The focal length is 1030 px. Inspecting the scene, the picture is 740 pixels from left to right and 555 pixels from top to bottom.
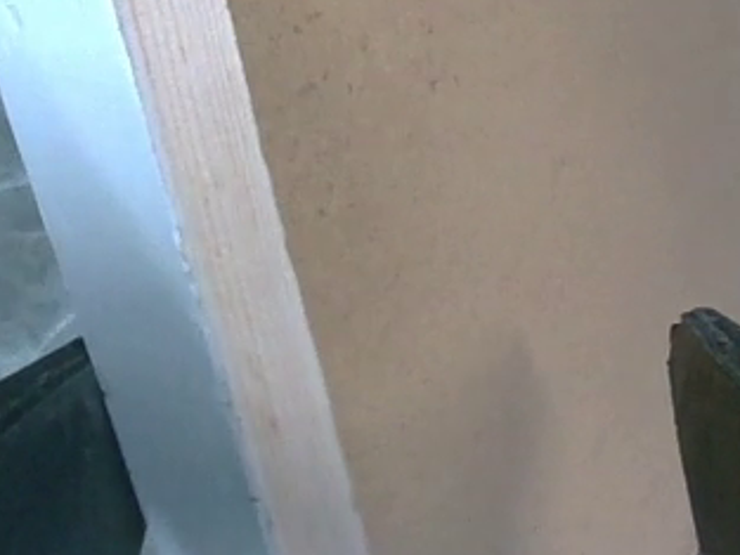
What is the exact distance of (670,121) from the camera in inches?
8.13

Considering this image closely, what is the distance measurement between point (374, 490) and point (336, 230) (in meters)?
0.03

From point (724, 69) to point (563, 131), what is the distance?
86mm

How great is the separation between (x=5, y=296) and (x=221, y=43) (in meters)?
0.26

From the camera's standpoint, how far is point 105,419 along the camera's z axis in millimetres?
122

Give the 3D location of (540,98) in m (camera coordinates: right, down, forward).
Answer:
(0.027, -0.029, 0.161)

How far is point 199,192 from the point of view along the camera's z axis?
0.10 m

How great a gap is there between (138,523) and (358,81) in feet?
0.20

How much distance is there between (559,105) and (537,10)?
0.053 ft

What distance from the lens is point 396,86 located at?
0.13m

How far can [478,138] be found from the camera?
5.79 inches

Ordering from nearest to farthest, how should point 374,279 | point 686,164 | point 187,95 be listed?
point 187,95 < point 374,279 < point 686,164

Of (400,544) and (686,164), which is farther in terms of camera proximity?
(686,164)

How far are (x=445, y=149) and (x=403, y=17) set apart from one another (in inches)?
0.77

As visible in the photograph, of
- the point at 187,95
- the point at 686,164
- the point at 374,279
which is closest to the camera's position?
the point at 187,95

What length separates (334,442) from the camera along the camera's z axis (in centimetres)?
11.6

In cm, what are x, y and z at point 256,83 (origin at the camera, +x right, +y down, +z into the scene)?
(-1.2, -2.1, 10.9)

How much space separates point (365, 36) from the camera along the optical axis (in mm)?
125

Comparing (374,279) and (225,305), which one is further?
(374,279)

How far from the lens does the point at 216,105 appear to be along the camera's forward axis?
0.10 metres

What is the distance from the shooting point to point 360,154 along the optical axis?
0.12 meters

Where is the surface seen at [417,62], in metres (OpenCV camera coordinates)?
(0.006, -0.029, 0.134)
